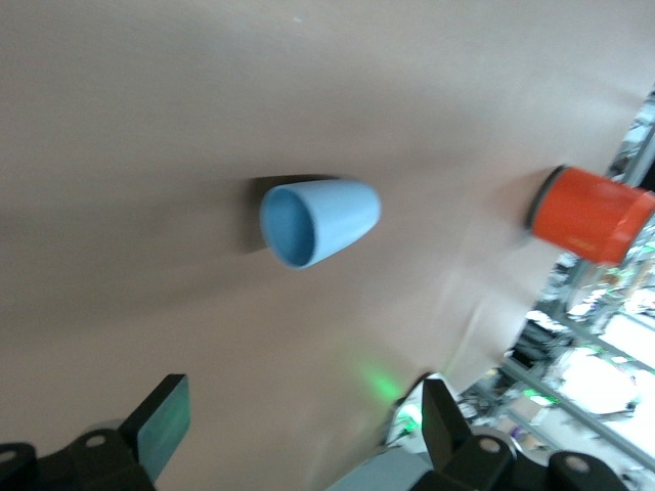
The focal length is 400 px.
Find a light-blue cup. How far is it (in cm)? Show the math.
Position in the image: (314, 219)
Opposite edges: (302, 182), (338, 250)
Apparent size = √((338 − 302)² + (250 − 182)²) = 77 px
True size ≈ 6.9 cm
Depth = focal length × true size / apparent size = 400 × 6.9 / 77 = 35.8 cm
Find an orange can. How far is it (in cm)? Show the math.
Position in the image: (592, 215)
Opposite edges: (574, 251), (607, 177)
Apparent size = √((607 − 574)² + (251 − 177)²) = 81 px
True size ≈ 16.4 cm
Depth = focal length × true size / apparent size = 400 × 16.4 / 81 = 81.0 cm
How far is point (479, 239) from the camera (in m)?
0.770
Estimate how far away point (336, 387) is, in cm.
65.7
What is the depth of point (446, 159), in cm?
55.4
